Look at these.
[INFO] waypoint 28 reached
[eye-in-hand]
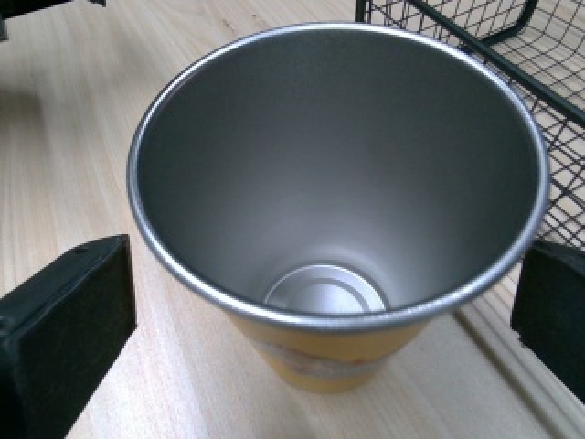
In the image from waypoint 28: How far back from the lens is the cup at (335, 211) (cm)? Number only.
15.5
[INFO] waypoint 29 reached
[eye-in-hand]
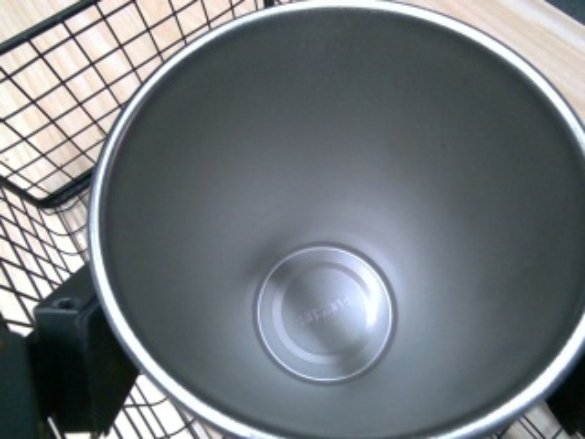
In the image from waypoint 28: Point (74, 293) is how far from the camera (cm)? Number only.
6.6
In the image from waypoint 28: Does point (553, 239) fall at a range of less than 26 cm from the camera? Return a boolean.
true
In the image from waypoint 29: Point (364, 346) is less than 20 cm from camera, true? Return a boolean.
true
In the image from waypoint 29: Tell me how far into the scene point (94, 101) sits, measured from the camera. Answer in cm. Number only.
21.8
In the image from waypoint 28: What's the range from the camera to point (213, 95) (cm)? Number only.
10.8
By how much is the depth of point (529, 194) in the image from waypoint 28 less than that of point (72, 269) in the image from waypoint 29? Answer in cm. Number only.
10.3
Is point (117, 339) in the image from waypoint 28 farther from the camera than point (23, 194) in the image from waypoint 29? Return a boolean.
false
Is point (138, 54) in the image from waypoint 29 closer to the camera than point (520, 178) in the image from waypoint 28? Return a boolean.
false
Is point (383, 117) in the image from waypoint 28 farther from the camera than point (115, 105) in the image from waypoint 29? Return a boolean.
false
